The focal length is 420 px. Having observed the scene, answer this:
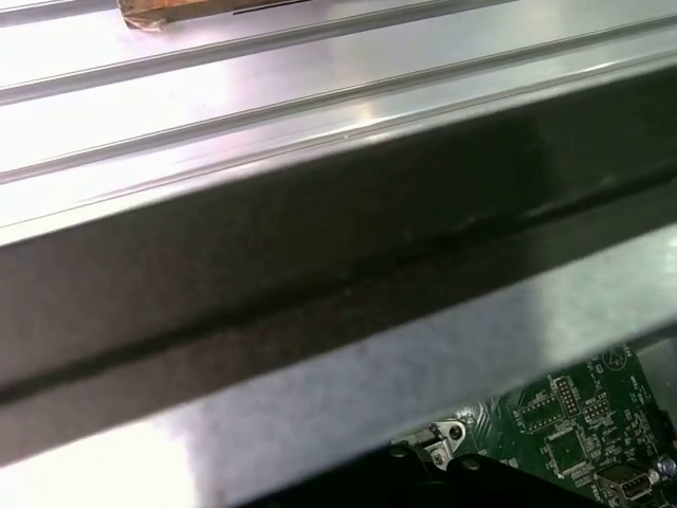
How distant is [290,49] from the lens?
8.43 inches

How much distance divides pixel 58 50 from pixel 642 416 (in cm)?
32.1

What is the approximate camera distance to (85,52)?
198mm

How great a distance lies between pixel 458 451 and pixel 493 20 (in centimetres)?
22.5

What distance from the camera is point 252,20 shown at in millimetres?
215

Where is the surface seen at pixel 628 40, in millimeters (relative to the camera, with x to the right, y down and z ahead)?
(168, -126, 239)

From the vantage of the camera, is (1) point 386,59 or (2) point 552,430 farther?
(1) point 386,59

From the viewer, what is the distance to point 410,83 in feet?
0.712

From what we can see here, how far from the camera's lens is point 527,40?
232 millimetres

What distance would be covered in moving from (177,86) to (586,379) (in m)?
0.235

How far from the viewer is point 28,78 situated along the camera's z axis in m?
0.191

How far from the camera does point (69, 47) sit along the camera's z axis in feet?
0.649

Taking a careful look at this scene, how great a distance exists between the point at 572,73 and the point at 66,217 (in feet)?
0.881

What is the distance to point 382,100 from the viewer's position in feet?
0.698

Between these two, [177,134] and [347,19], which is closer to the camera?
[177,134]

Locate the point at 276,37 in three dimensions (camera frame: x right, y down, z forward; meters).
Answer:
(-0.031, -0.115, 0.215)

